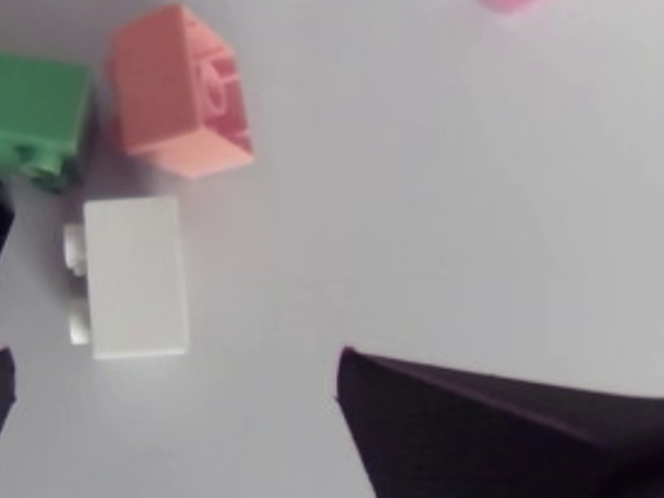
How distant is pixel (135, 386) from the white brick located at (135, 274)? 4.0 cm.
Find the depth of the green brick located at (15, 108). 9.8 cm.
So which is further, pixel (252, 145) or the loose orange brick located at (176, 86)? Pixel (252, 145).
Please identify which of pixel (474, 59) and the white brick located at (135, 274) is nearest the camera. The white brick located at (135, 274).
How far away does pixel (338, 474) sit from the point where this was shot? 14.2 cm.
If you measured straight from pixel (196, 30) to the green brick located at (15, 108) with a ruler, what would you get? 4.4 cm.
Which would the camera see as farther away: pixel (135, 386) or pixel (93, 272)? Pixel (135, 386).
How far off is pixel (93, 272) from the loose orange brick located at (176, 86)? 4.2 cm.
